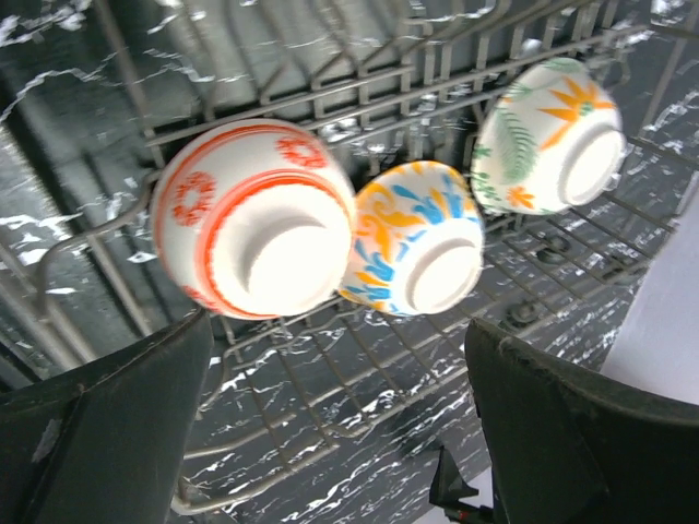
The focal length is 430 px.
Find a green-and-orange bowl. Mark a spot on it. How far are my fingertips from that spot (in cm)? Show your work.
Where the fingertips would meet: pixel (336, 319), depth ≈ 14.9 cm
Green-and-orange bowl: pixel (546, 154), depth ≈ 27.7 cm
Ahead = object depth − fingertip depth = 27.7 − 14.9 = 12.8 cm
Right of the fingertips ≈ 13.6 cm
Down from the fingertips ≈ -9.1 cm
Straight-line distance = √(ahead² + right² + down²) = √(12.8² + 13.6² + (-9.1)²) = 20.8 cm
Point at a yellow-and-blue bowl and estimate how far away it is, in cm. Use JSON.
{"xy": [415, 251], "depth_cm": 25.7}
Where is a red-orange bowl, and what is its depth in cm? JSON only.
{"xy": [257, 235], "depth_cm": 18.9}
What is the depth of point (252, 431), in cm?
38.5
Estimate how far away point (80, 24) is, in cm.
16.6
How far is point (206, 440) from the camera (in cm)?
36.0
